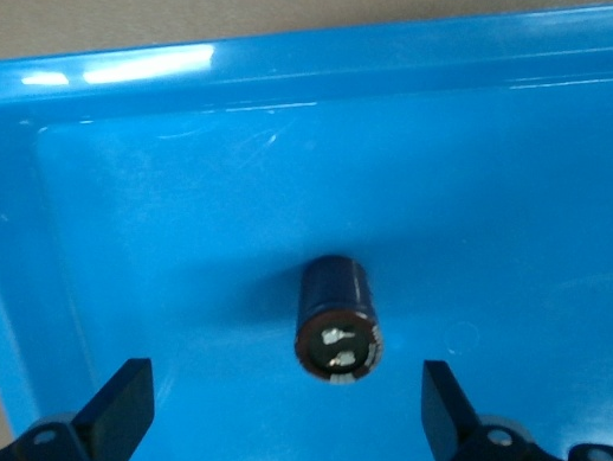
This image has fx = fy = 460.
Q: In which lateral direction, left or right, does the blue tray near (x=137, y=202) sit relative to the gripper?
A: left
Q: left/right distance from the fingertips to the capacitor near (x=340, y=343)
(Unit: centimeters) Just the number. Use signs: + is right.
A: 1.8
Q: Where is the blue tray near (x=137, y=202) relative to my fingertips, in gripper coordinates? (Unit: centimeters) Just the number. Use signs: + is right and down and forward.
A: (-6.3, -6.4, 2.9)
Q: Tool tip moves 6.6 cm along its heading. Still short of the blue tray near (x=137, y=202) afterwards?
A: No
